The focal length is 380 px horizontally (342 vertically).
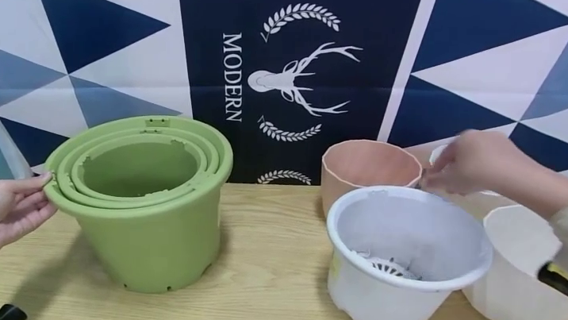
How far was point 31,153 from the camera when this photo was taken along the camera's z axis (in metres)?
0.708

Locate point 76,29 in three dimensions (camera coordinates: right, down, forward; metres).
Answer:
(-0.292, -0.206, 0.507)

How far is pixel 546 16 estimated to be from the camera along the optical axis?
535mm

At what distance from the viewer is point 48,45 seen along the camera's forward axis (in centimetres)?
51.2

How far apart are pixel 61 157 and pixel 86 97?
0.175 metres

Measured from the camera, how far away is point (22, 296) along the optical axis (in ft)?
1.516

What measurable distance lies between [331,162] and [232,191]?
7.55 inches

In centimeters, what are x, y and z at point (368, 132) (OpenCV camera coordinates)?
(13.1, -4.8, 63.9)

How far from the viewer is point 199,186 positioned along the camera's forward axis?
40.8 cm

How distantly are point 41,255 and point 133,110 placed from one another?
0.980ft

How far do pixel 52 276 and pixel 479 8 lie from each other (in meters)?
0.697

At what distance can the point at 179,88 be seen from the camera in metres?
0.604

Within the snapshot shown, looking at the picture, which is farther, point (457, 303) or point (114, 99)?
point (114, 99)

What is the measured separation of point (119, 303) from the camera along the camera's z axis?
1.539 ft

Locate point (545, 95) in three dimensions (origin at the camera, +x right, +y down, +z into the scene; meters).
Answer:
(0.346, -0.093, 0.586)

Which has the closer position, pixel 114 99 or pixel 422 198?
pixel 422 198

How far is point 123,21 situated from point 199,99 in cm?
16.0

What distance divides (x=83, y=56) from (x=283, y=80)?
0.300m

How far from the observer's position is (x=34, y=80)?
1.807ft

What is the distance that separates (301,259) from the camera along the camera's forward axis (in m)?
0.563
